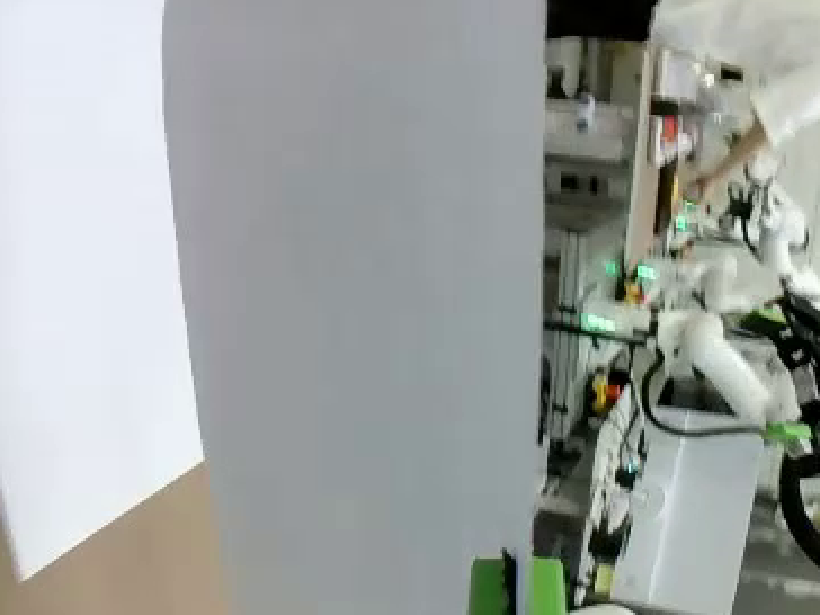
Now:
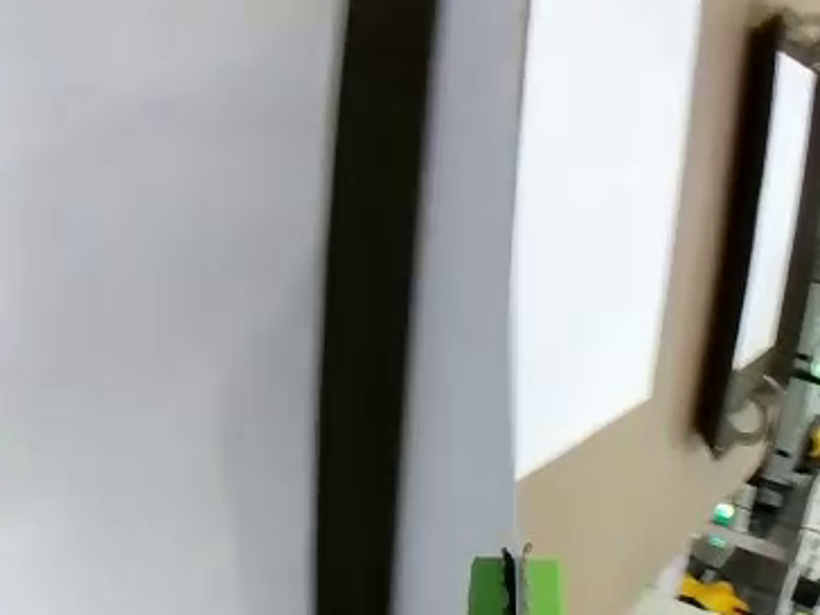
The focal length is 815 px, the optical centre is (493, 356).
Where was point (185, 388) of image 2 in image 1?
out of view
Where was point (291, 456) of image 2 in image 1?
out of view
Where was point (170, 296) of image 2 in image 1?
out of view
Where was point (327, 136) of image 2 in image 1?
out of view
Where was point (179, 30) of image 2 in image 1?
out of view
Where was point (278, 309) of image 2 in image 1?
out of view
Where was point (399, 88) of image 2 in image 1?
out of view
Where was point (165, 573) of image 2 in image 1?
out of view
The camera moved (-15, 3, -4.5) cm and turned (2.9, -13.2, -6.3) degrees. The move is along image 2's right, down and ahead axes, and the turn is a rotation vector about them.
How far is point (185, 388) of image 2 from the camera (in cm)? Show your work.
Same point in image 1: out of view, so can't triangulate
Estimated depth ≈ 22.9 cm
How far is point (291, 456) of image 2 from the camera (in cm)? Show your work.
Same point in image 1: out of view, so can't triangulate
Estimated depth ≈ 27.5 cm
